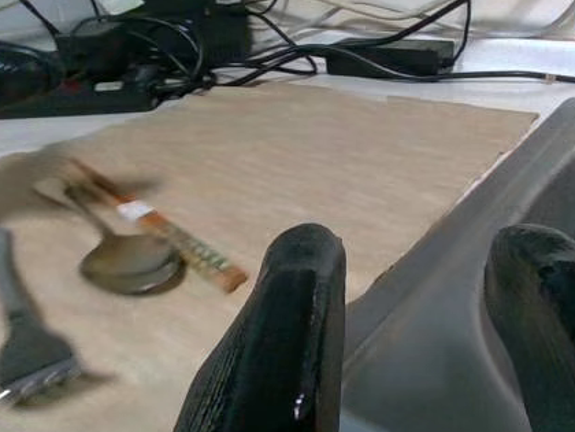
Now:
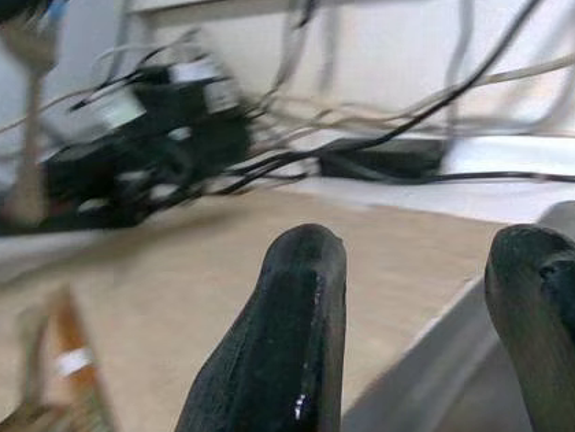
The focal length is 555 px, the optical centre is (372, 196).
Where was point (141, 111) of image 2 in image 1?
[140, 1]
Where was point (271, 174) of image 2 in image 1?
[284, 67]
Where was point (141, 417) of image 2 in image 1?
[224, 249]
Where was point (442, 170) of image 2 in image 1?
[456, 69]
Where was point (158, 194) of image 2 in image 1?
[168, 82]
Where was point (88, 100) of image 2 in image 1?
out of view
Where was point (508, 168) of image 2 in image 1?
[521, 68]
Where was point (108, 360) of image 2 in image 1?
[170, 209]
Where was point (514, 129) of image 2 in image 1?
[525, 32]
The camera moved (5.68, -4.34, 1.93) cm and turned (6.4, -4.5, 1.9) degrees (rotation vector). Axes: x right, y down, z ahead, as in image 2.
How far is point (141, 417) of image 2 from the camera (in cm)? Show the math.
Same point in image 1: (224, 249)
Lens distortion: small
Corrected for the turn = (224, 249) rotated by (-6.4, 4.5, -1.9) degrees = (271, 315)
Disparity in x = 271 - 141 = 130 px
Pixels from centre = 271 - 372 = -101 px
Depth = (focal length * move right - pixels from centre * move ahead) / disparity = (555 * 5.68 - (-101) * 1.93) / 130 = (3152.4 - (-194.93)) / 130 = 3347.33 / 130 = 25.7 cm
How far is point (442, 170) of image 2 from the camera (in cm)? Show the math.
Same point in image 1: (456, 69)
Lens distortion: small
Corrected for the turn = (456, 69) rotated by (-6.4, 4.5, -1.9) degrees = (496, 128)
Disparity in x = 496 - 442 = 54 px
Pixels from centre = 496 - 372 = 124 px
Depth = (focal length * move right - pixels from centre * move ahead) / disparity = (555 * 5.68 - 124 * 1.93) / 54 = (3152.4 - 239.32) / 54 = 2913.08 / 54 = 53.9 cm
